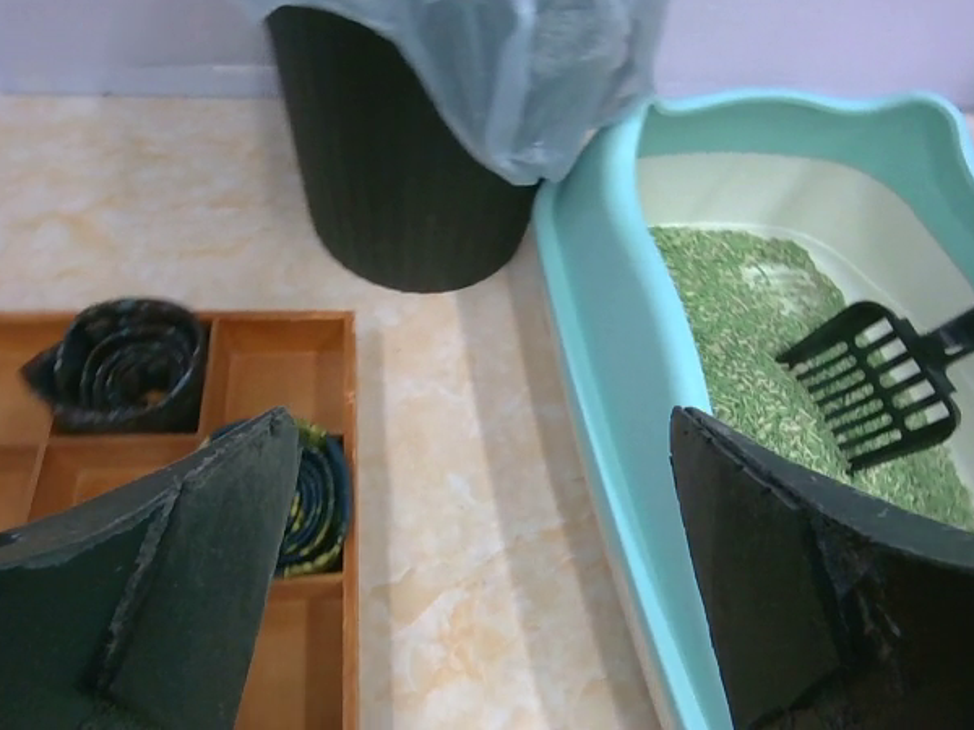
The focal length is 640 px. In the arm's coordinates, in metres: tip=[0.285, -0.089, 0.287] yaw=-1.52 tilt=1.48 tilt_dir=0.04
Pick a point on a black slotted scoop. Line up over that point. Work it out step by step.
Black slotted scoop: at (874, 377)
Going straight down, the gripper lands at: (425, 635)
Offset right in the picture: about 0.291 m
Offset up in the picture: about 0.157 m
Picture right, in the arm's axes = (cos(yaw), sin(yaw)) = (cos(-1.52), sin(-1.52)) = (0.051, -0.999)
Picture up, in the arm's axes = (-sin(yaw), cos(yaw)) = (0.999, 0.051)
Move = offset right * picture right + offset up * picture up = 0.291 * (0.051, -0.999) + 0.157 * (0.999, 0.051) = (0.172, -0.283) m
Target = tip + move = (0.285, -0.089) + (0.172, -0.283) = (0.457, -0.372) m
Distance to move = sqrt(0.172^2 + (-0.283)^2) = 0.331 m
Lined up to begin with (within 0.02 m)? 0.331 >= 0.02, so no
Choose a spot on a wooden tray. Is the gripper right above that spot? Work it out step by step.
Wooden tray: at (20, 471)
Going straight down, the gripper lands at: (425, 635)
Offset right in the picture: about -0.247 m
Offset up in the picture: about 0.078 m
Picture right, in the arm's axes = (cos(yaw), sin(yaw)) = (cos(-1.52), sin(-1.52)) = (0.051, -0.999)
Picture up, in the arm's axes = (-sin(yaw), cos(yaw)) = (0.999, 0.051)
Move = offset right * picture right + offset up * picture up = -0.247 * (0.051, -0.999) + 0.078 * (0.999, 0.051) = (0.065, 0.251) m
Target = tip + move = (0.285, -0.089) + (0.065, 0.251) = (0.350, 0.162) m
Distance to move = sqrt(0.065^2 + 0.251^2) = 0.259 m
Lined up (within 0.02 m)? 0.259 >= 0.02, so no
